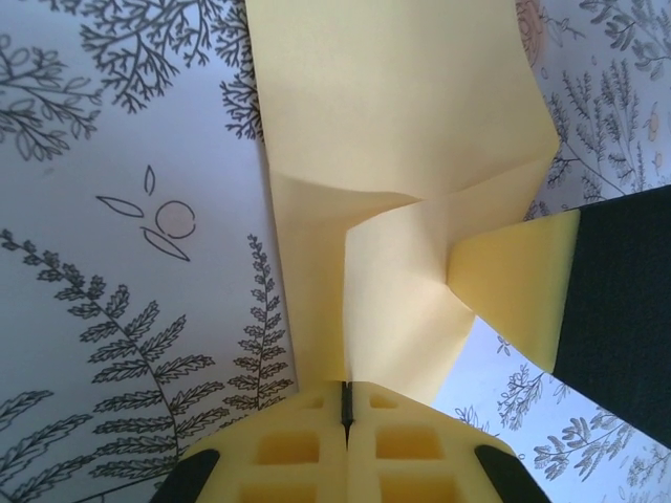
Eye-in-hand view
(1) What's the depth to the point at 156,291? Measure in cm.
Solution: around 7.7 centimetres
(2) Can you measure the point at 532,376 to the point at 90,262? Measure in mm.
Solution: around 154 millimetres
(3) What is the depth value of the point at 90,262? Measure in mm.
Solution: around 71 millimetres
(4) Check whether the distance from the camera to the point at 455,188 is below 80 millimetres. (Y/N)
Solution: N
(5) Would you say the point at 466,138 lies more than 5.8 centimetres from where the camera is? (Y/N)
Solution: Y
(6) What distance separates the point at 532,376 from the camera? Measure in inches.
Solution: around 6.2 inches
